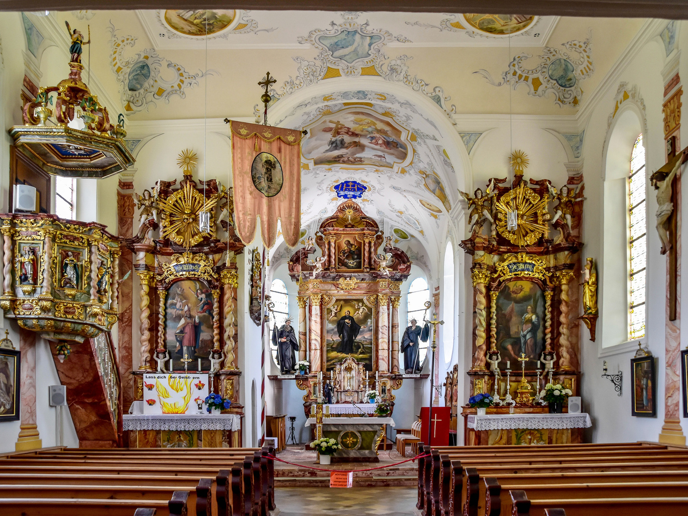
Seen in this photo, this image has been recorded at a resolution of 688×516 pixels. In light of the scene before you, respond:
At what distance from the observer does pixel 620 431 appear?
12252mm

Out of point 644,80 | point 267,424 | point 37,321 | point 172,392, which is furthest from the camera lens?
point 267,424

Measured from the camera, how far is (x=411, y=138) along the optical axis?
57.0 feet

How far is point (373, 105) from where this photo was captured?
16.3 m

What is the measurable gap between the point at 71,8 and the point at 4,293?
5.95 meters

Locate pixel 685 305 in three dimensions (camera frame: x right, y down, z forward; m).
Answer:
(4.35, 0.61, 9.79)

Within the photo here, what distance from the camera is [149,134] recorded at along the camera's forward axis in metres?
15.2

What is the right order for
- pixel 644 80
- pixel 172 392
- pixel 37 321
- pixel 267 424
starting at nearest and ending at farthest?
pixel 37 321 < pixel 644 80 < pixel 172 392 < pixel 267 424

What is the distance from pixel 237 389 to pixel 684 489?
9.92m

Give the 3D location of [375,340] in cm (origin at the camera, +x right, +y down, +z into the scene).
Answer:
(102, 268, 2504)

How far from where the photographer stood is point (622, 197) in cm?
1331

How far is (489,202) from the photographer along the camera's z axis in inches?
590

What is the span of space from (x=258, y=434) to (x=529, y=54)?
9487 mm

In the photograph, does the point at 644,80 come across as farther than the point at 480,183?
No

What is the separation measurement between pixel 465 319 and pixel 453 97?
440 cm

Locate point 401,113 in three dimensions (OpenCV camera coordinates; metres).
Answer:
(1.22, -3.07, 16.37)

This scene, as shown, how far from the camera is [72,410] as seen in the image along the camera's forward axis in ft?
40.1

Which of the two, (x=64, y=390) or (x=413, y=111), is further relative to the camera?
(x=413, y=111)

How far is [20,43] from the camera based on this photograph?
10.3 m

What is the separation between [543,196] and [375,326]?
1125cm

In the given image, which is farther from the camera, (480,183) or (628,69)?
(480,183)

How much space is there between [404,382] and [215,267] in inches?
494

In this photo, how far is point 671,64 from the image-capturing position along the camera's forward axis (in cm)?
1049
